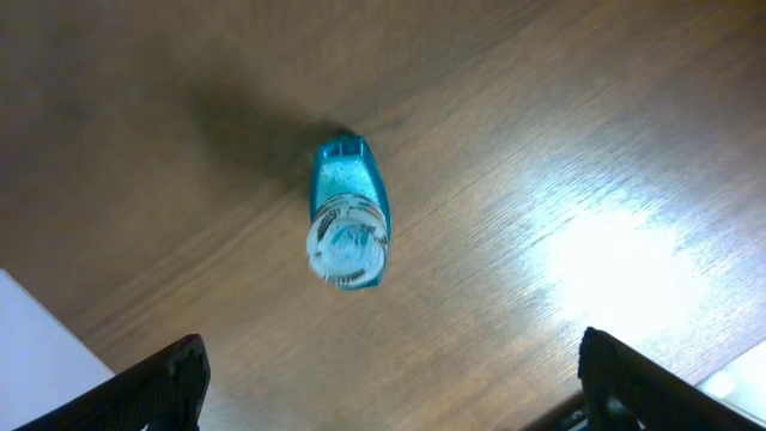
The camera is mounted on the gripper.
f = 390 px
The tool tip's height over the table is 9.0 inches.
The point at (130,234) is 0.0 inches above the table.
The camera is 12.3 inches above the table.
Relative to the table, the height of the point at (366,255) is 6.9 inches.
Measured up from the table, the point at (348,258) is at 6.9 inches.
